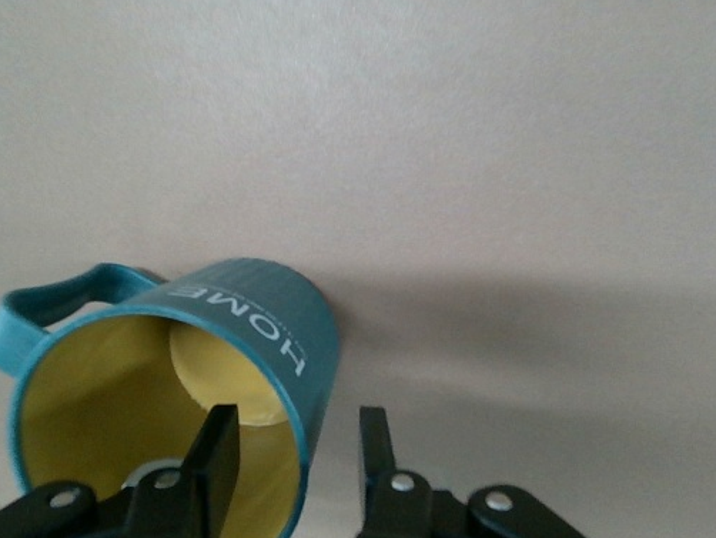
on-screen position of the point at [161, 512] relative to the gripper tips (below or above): below
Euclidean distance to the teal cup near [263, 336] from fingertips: 0.035 m
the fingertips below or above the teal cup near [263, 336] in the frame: below
